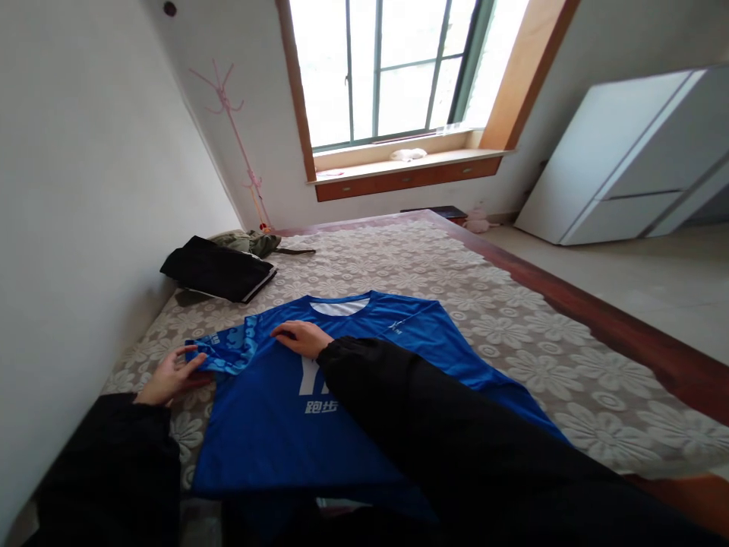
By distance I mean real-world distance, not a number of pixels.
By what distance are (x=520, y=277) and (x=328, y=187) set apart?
169.7cm

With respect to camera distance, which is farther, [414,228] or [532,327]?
[414,228]

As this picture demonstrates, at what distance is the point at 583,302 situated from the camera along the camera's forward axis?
647 mm

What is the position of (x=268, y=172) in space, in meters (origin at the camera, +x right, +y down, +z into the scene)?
(-0.674, -0.960, 1.567)

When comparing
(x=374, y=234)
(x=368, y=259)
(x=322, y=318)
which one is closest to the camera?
(x=322, y=318)

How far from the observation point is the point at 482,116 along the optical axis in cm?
238.3

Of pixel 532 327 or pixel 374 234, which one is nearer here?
pixel 532 327

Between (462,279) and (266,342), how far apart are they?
530 millimetres

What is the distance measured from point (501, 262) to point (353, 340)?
1.798ft

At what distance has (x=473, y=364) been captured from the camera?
47.3 centimetres

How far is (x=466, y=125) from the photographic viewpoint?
237.7cm

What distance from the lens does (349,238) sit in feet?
3.003

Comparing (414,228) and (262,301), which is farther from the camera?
(414,228)

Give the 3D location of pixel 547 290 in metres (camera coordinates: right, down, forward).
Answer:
(0.392, 0.052, 0.679)

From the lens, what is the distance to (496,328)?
1.841 feet

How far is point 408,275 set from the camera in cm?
70.9

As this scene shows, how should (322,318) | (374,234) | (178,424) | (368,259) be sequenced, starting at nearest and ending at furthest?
(178,424)
(322,318)
(368,259)
(374,234)

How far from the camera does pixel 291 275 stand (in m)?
0.700

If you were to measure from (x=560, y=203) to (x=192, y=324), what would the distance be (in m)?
2.600

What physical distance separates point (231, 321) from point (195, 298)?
0.625ft

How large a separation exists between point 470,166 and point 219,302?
2.411 metres

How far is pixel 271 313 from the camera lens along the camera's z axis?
55.2cm

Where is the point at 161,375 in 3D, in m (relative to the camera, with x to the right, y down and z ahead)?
(-0.329, 0.228, 0.317)
